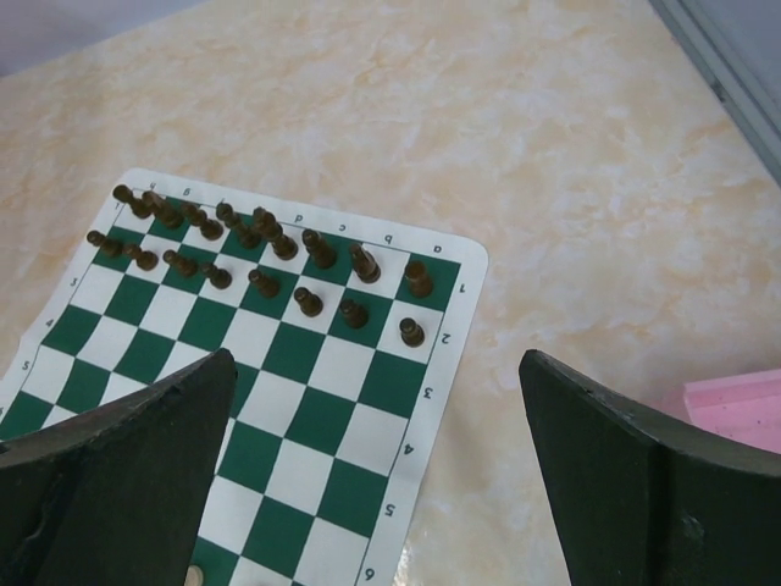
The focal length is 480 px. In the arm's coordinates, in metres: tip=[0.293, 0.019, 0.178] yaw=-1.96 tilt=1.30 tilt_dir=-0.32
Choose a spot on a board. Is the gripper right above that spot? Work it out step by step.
Board: pixel (337, 409)
Going straight down, the gripper lands at: (438, 436)
Error right in the picture ~ -0.066 m
Error up in the picture ~ 0.018 m
Picture right, in the arm's axes = (cos(yaw), sin(yaw)) = (cos(-1.96), sin(-1.96)) = (-0.379, -0.925)
Picture up, in the arm's axes = (-sin(yaw), cos(yaw)) = (0.925, -0.379)
Move = error right * picture right + error up * picture up = -0.066 * (-0.379, -0.925) + 0.018 * (0.925, -0.379) = (0.042, 0.054) m
Target = tip + move = (0.293, 0.019) + (0.042, 0.054) = (0.335, 0.073) m
Length of the move = sqrt(0.042**2 + 0.054**2) = 0.068 m
Lined up (within 0.02 m)? 0.068 >= 0.02, so no
